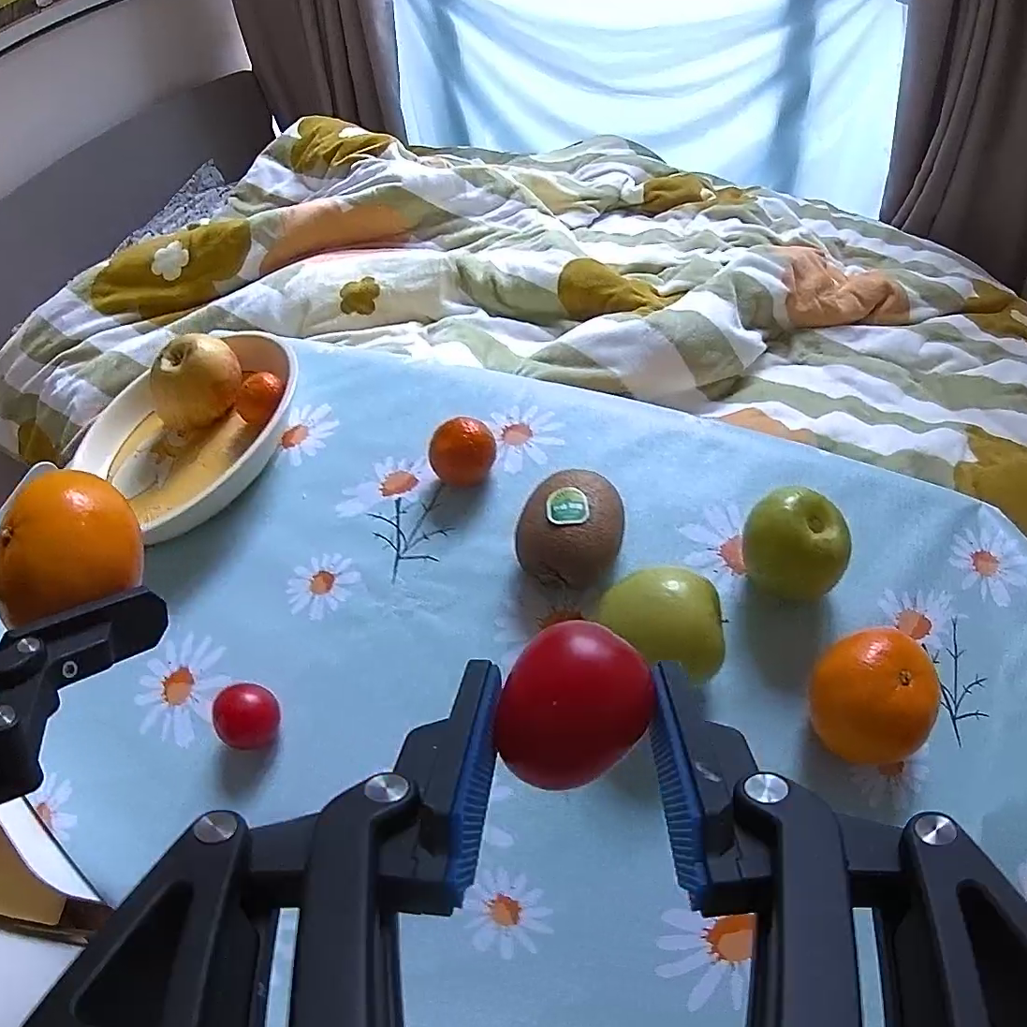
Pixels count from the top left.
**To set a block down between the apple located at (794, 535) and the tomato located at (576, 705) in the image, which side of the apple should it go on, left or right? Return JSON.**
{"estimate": "left"}

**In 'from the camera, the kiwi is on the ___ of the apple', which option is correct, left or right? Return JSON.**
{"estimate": "left"}

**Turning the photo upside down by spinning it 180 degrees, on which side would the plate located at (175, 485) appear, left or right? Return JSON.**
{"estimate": "right"}

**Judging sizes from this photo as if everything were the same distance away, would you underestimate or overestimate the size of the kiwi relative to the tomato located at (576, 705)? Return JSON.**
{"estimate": "underestimate"}

